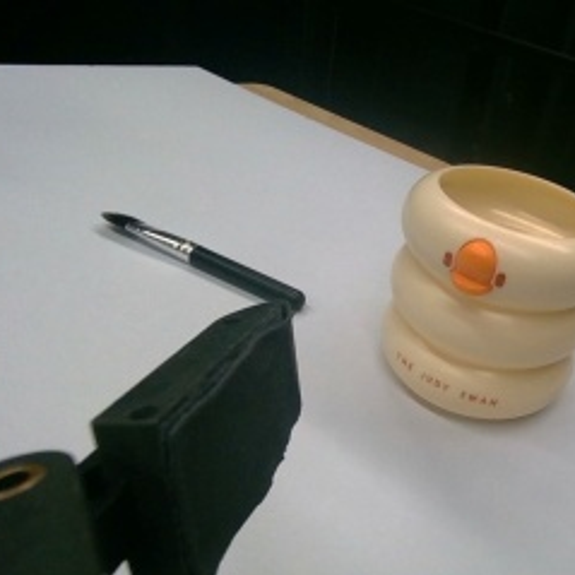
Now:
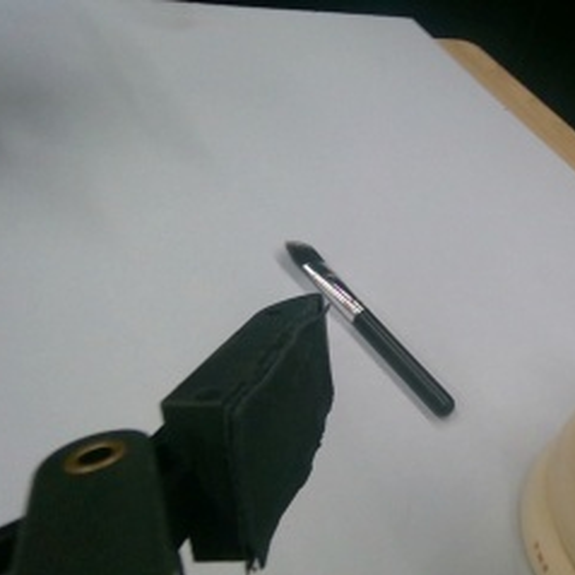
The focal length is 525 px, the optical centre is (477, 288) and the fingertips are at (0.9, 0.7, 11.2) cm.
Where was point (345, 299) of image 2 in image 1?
[174, 242]
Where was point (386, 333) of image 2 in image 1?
[226, 260]
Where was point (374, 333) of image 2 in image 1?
[214, 263]
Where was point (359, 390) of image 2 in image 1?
[206, 305]
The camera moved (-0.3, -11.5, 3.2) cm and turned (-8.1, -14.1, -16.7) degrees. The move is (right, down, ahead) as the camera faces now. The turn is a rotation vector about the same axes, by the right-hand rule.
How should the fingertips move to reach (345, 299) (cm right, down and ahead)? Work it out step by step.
Match in image 1: (174, 242)
Lens distortion: small
Corrected for the turn = (174, 242) rotated by (8.1, 14.1, 16.7) degrees = (353, 112)
Shift in y = 112 - 299 = -187 px
Pixels from centre = 112 - 288 = -176 px
Depth = (focal length * move down - pixels from centre * move ahead) / shift = (525 * (-11.5) - (-176) * 3.2) / (-187) = (-6037.5 - (-563.2)) / (-187) = -5474.3 / (-187) = 29.3 cm
Right of the camera = (x - centre x) * depth / focal length = (345 - 477) * 29.3 / 525 = -7.4 cm
Down from the camera = (y - centre y) * depth / focal length = (299 - 288) * 29.3 / 525 = 0.6 cm
Offset = (right, down, depth) - fingertips = (-7.4, 0.6, 29.3) - (0.9, 0.7, 11.2) = (-8.3, -0.1, 18.1) cm
Between the fingers? no
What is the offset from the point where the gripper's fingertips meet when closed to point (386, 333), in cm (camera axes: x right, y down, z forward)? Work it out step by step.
Match in image 1: (226, 260)
Lens distortion: small
Corrected for the turn = (226, 260) rotated by (8.1, 14.1, 16.7) degrees = (393, 141)
Shift in y = 141 - 333 = -192 px
Pixels from centre = 141 - 288 = -147 px
Depth = (focal length * move down - pixels from centre * move ahead) / shift = (525 * (-11.5) - (-147) * 3.2) / (-192) = (-6037.5 - (-470.4)) / (-192) = -5567.1 / (-192) = 29.0 cm
Right of the camera = (x - centre x) * depth / focal length = (386 - 477) * 29.0 / 525 = -5.0 cm
Down from the camera = (y - centre y) * depth / focal length = (333 - 288) * 29.0 / 525 = 2.5 cm
Offset = (right, down, depth) - fingertips = (-5.0, 2.5, 29.0) - (0.9, 0.7, 11.2) = (-5.9, 1.8, 17.8) cm
Between the fingers? no
